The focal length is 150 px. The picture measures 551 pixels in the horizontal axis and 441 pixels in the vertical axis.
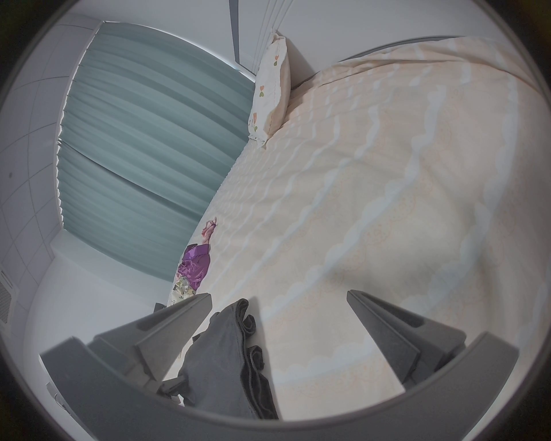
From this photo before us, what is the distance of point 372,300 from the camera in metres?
0.065

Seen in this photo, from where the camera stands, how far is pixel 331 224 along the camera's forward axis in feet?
0.499

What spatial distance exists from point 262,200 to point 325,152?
0.542ft

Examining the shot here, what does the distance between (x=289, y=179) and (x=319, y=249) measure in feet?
0.517

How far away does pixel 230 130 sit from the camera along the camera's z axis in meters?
1.288

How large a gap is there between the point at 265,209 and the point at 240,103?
1.426 meters

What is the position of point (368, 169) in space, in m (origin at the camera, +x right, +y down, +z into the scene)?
(0.098, -0.055, 0.137)

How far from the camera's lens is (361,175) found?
0.142 metres

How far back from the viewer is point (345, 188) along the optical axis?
154 mm

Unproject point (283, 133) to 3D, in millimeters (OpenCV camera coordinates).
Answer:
(27, -266, 417)

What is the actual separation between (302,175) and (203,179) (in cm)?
154.5

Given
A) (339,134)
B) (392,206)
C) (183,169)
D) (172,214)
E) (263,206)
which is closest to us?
(392,206)

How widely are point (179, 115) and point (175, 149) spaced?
0.332 m

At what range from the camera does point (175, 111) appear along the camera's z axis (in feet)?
3.395

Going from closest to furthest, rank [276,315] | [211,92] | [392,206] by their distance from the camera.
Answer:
[392,206] < [276,315] < [211,92]

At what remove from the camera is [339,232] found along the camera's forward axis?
13.9cm

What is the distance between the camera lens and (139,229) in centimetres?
162.2

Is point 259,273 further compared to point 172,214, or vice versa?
point 172,214

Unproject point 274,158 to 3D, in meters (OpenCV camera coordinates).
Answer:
(-0.001, -0.166, 0.380)

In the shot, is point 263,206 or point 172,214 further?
point 172,214

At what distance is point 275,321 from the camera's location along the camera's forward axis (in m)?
0.152

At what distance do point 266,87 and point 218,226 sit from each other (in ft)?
1.810

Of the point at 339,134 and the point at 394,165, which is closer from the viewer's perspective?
the point at 394,165
